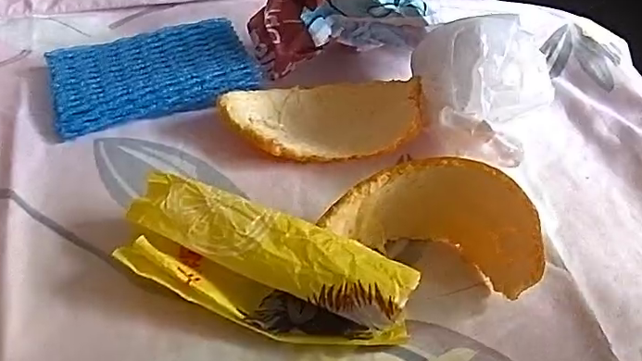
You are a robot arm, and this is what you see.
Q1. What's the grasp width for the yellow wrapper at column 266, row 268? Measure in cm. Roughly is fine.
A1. Just about 4 centimeters.

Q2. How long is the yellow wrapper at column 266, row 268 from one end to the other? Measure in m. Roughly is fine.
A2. Probably 0.09 meters.

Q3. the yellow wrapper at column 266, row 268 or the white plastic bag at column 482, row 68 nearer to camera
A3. It's the yellow wrapper.

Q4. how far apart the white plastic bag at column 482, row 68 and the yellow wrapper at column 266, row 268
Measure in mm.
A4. I'd say 110 millimeters.

